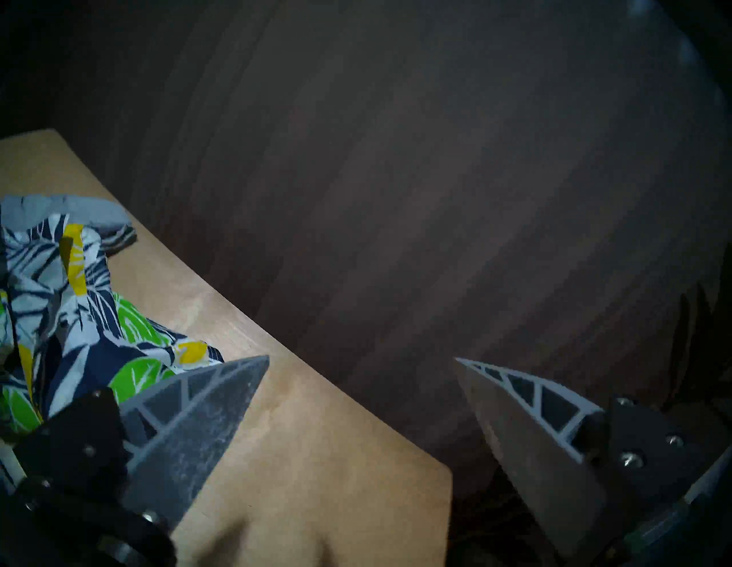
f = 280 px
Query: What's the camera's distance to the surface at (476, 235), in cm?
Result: ~79.1 cm
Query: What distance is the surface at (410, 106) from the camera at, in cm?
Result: ~73.8 cm
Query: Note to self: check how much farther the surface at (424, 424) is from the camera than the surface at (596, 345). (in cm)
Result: ~28.6 cm
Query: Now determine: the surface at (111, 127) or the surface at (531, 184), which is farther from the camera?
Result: the surface at (111, 127)
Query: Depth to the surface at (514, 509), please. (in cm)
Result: ~77.2 cm
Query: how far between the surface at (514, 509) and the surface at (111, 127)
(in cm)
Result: ~221.3 cm
